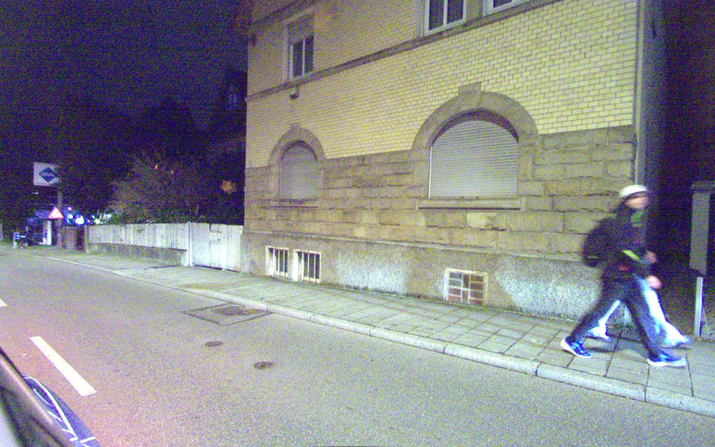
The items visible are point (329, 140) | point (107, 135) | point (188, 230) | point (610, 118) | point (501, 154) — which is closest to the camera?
point (610, 118)

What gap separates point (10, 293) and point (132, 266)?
4.99 meters

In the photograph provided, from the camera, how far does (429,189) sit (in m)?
7.08

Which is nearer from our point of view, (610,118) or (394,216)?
(610,118)

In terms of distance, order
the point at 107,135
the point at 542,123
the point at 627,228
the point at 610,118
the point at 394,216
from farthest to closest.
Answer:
the point at 107,135 > the point at 394,216 > the point at 542,123 > the point at 610,118 > the point at 627,228

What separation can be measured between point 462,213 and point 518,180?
1.03m

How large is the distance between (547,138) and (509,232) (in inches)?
58.8

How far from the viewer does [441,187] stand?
6.98 m

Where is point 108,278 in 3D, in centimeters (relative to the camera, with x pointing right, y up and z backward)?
(-745, -166, -1139)

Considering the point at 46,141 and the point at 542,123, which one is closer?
the point at 542,123

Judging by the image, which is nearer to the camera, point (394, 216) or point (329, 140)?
point (394, 216)

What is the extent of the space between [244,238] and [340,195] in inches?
156

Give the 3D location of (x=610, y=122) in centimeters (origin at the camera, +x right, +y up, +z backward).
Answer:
(354, 132, -509)

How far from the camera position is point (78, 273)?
41.9 feet

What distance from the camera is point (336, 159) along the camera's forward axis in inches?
334

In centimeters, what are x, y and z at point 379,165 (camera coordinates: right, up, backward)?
(57, 115, -771)

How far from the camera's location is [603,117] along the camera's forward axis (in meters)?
5.14

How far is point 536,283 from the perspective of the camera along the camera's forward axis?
18.5 ft

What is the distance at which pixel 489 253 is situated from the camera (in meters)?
6.12

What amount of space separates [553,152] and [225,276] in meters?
8.85

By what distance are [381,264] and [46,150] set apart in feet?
97.5

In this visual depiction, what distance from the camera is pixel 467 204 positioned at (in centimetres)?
638

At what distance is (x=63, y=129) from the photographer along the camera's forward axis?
87.4ft
